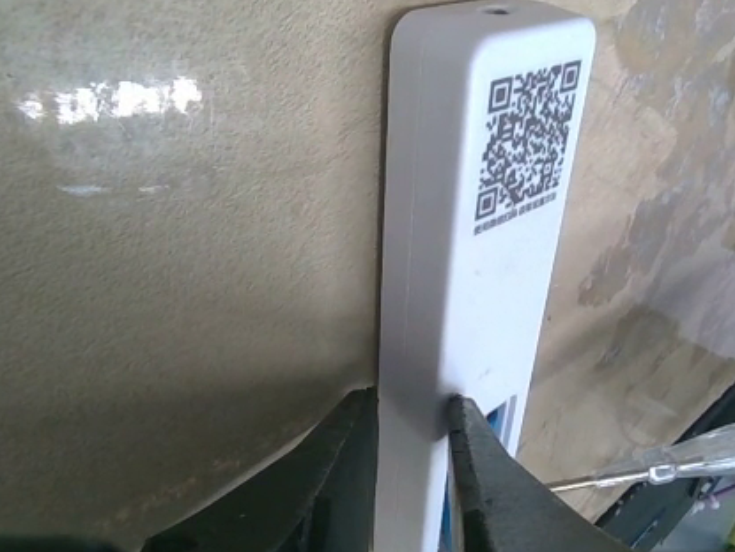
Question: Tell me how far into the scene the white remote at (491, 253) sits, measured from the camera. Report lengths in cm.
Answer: 12.9 cm

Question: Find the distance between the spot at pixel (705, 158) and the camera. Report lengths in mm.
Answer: 248 mm

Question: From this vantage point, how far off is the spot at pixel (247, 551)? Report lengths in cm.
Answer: 7.0 cm

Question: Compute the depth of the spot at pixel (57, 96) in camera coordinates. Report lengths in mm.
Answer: 87 mm

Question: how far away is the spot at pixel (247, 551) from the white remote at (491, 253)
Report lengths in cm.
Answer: 7.5 cm

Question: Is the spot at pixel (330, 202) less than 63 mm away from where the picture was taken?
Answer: no

